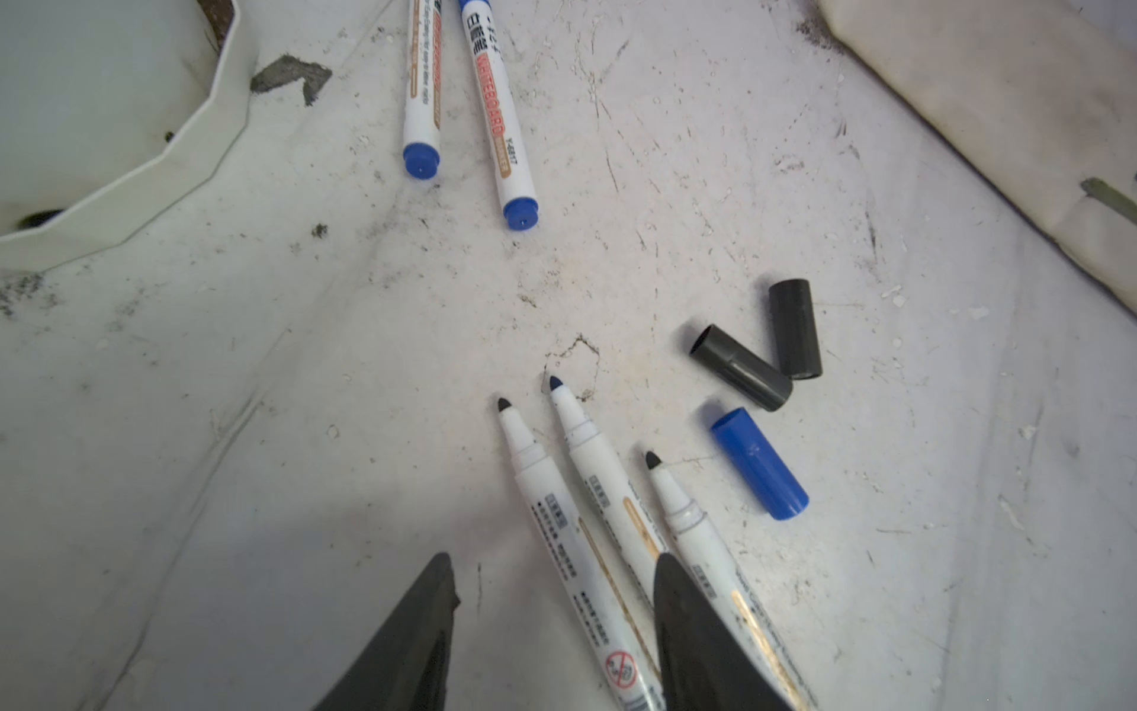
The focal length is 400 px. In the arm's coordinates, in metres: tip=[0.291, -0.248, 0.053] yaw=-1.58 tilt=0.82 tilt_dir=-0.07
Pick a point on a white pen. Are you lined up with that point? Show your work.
White pen: pixel (597, 603)
Going straight down, the gripper lands at: (549, 565)
Offset right in the image ≈ 0.015 m
Offset up in the image ≈ -0.010 m
Image right, in the arm's axes = (cos(yaw), sin(yaw)) = (cos(-1.58), sin(-1.58)) = (-0.009, -1.000)
Image up, in the arm's axes = (-sin(yaw), cos(yaw)) = (1.000, -0.009)
Move = offset right · image right + offset up · image up = 0.015 · (-0.009, -1.000) + (-0.010) · (1.000, -0.009) = (-0.010, -0.015) m
New position = tip + move = (0.291, -0.248) + (-0.010, -0.015) = (0.281, -0.263) m
Distance to move = √((-0.010)² + (-0.015)²) = 0.018 m
Lined up (within 0.02 m)? 0.018 < 0.02, so yes
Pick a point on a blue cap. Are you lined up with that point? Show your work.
Blue cap: pixel (755, 460)
Going straight down, the gripper lands at: (549, 565)
Offset right in the image ≈ 0.068 m
Offset up in the image ≈ 0.029 m
Image right, in the arm's axes = (cos(yaw), sin(yaw)) = (cos(-1.58), sin(-1.58)) = (-0.009, -1.000)
Image up, in the arm's axes = (-sin(yaw), cos(yaw)) = (1.000, -0.009)
Move = offset right · image right + offset up · image up = 0.068 · (-0.009, -1.000) + 0.029 · (1.000, -0.009) = (0.028, -0.068) m
New position = tip + move = (0.291, -0.248) + (0.028, -0.068) = (0.319, -0.316) m
Distance to move = √(0.028² + (-0.068)²) = 0.074 m
Lined up (within 0.02 m)? 0.074 ≥ 0.02, so no
